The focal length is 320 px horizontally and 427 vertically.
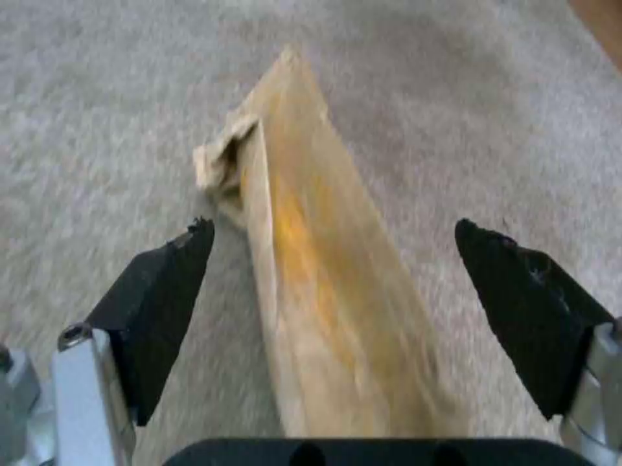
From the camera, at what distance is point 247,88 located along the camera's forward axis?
8.81 inches

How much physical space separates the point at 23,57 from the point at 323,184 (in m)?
0.189

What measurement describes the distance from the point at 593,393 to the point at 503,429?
0.115 metres

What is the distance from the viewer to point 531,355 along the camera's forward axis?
3.51 inches

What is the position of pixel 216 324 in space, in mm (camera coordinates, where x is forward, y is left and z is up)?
(148, 44, -32)

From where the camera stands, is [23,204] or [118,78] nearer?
[23,204]

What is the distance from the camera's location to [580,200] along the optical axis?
0.942ft

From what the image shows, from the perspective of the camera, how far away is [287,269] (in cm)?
12.4

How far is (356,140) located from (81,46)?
0.606ft

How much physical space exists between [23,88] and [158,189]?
0.283ft

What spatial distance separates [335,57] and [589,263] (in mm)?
242

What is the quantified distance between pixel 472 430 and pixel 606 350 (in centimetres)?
11.2

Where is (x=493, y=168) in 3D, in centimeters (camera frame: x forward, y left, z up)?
(27.0, -15.6, 4.3)

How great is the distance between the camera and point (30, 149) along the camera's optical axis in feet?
0.521

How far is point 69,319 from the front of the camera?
132mm

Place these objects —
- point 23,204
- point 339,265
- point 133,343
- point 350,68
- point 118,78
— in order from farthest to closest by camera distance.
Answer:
1. point 350,68
2. point 118,78
3. point 23,204
4. point 339,265
5. point 133,343

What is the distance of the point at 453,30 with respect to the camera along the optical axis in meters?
0.366

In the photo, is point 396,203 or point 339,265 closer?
point 339,265

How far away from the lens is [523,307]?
0.302ft

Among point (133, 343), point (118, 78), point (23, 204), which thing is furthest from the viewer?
point (118, 78)

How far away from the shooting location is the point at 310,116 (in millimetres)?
133

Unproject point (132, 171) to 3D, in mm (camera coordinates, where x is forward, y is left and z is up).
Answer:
(170, 96, 26)

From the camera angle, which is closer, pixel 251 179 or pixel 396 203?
pixel 251 179
